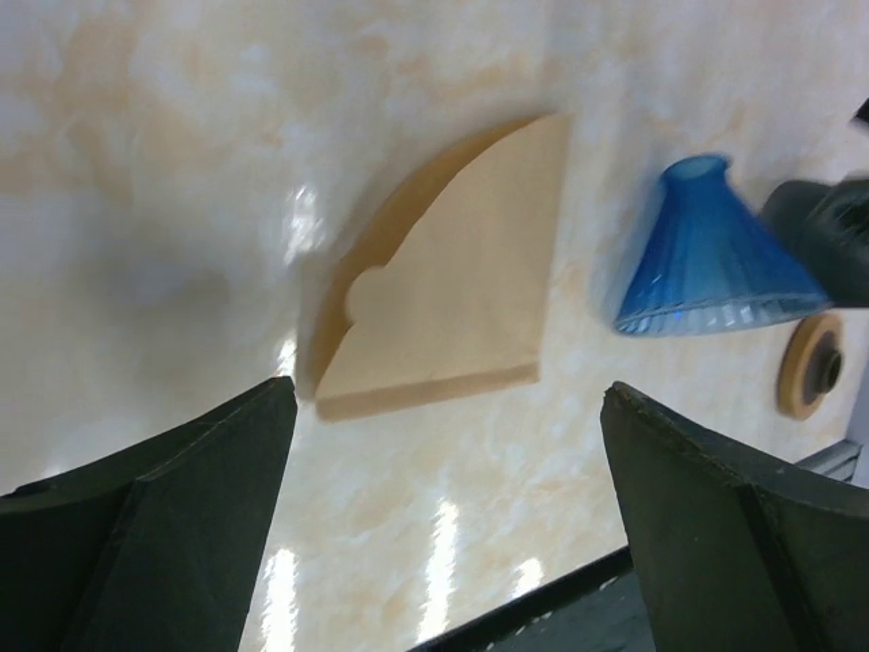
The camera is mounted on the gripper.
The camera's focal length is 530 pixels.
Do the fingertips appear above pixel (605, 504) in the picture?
Yes.

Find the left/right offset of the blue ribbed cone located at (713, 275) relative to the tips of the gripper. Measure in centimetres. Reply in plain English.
In the left-right direction, the blue ribbed cone located at (713, 275) is displaced from the claw by 12.0 centimetres to the right.

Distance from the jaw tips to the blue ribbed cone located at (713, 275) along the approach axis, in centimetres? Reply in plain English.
To be level with the blue ribbed cone located at (713, 275), the gripper must still advance 9.0 centimetres.

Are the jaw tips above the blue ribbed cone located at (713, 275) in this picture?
No.

